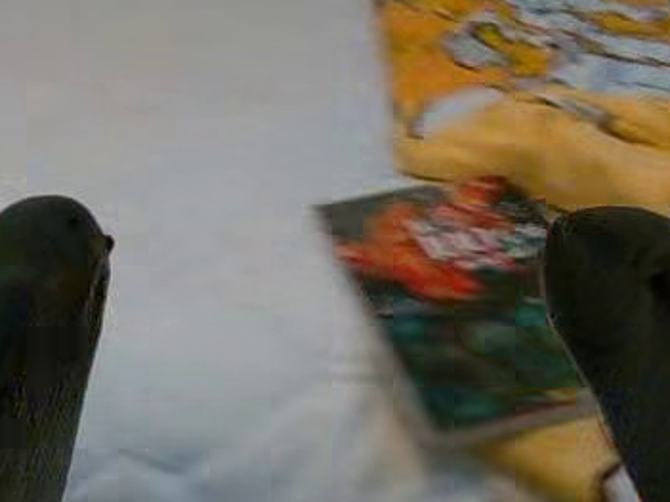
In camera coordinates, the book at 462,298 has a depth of 43 centimeters.
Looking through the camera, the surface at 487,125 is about 56 centimeters away.
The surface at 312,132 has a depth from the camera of 63 centimeters.
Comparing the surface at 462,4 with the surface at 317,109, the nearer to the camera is the surface at 317,109.
